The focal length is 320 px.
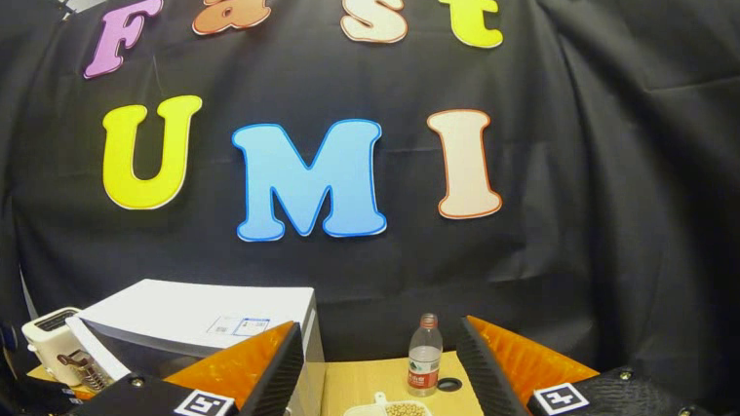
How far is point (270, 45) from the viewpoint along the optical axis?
669 millimetres

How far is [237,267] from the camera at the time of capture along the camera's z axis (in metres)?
0.660

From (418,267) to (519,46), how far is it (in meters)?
0.775

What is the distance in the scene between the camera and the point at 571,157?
0.709m

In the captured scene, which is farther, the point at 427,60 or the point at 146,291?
the point at 427,60

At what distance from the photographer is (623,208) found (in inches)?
23.38

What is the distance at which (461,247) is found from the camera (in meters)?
0.712

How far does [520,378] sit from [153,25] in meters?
1.089

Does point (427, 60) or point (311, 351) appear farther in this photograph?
point (427, 60)

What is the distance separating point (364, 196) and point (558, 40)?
81.5 cm

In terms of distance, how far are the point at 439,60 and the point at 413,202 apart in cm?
42.7

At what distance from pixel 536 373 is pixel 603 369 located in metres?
0.889

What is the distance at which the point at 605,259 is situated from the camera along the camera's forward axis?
25.01 inches

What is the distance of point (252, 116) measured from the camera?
0.667 meters

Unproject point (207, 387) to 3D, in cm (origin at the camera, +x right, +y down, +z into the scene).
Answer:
(-5.5, 7.0, 7.9)

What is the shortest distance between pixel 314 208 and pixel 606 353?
898mm

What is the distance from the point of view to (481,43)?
72.8 centimetres

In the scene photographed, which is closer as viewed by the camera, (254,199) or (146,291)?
(146,291)

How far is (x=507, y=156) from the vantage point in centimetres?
72.8

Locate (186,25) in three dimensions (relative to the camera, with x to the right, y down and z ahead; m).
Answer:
(-0.515, -0.567, 0.616)

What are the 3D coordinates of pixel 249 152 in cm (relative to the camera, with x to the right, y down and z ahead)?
(-27.7, -14.2, 66.8)
